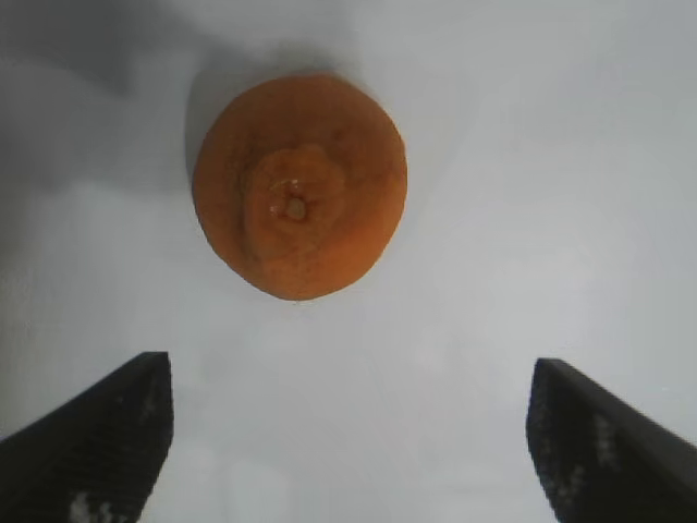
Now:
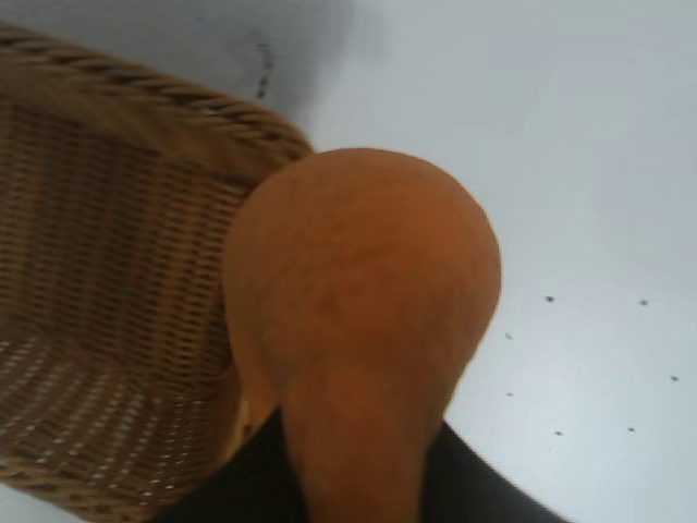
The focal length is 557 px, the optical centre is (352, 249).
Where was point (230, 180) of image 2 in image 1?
out of view
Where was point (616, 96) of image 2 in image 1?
out of view
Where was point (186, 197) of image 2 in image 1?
out of view
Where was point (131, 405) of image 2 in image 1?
out of view
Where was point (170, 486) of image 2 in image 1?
out of view
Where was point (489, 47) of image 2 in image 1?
out of view
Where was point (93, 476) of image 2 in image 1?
out of view
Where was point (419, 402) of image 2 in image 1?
on the gripper
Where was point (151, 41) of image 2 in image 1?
out of view
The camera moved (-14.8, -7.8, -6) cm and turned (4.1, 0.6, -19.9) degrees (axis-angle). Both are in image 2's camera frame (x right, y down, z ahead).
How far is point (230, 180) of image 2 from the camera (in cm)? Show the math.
Same point in image 1: out of view, so can't triangulate
Depth by eye ≈ 29.2 cm
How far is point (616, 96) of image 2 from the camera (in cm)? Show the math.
Same point in image 1: out of view, so can't triangulate
Depth by eye ≈ 28.7 cm
